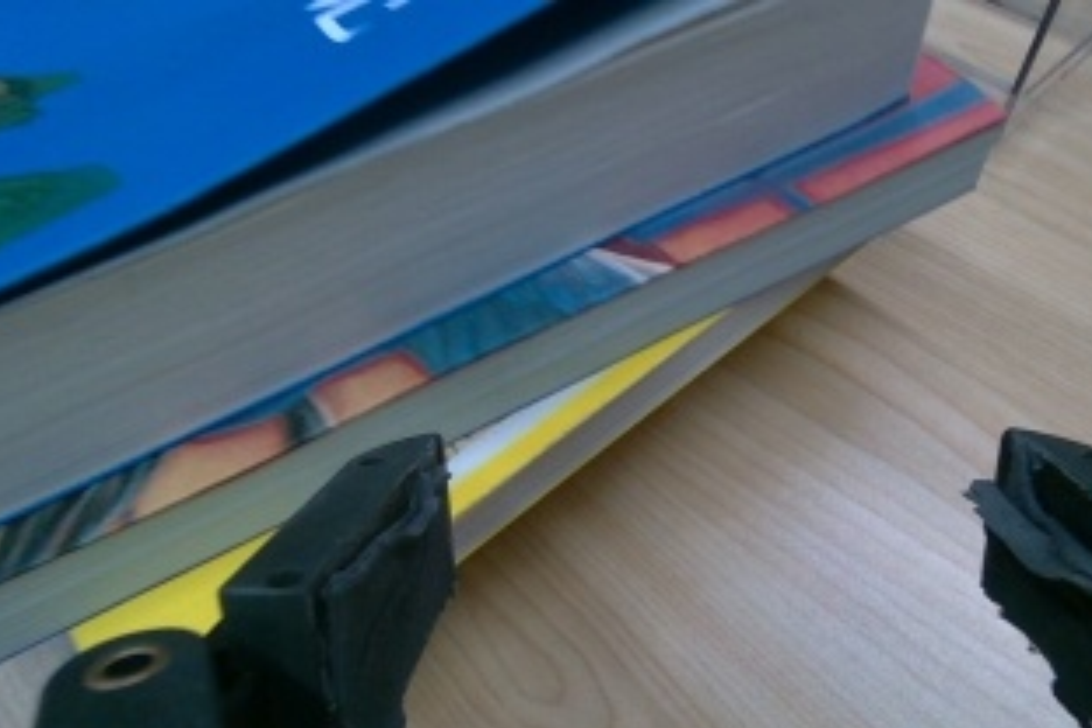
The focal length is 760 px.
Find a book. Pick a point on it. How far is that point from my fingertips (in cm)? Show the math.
Where the fingertips would meet: at (713, 464), depth ≈ 11.2 cm
Book: at (621, 103), depth ≈ 13.2 cm
Ahead = object depth − fingertip depth = 13.2 − 11.2 = 2.0 cm
Right of the fingertips ≈ -1.4 cm
Down from the fingertips ≈ -6.1 cm
Total distance = √(ahead² + right² + down²) = √(2.0² + (-1.4)² + (-6.1)²) = 6.6 cm
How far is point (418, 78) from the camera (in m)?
0.119
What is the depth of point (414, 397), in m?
0.131
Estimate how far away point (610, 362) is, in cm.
15.3
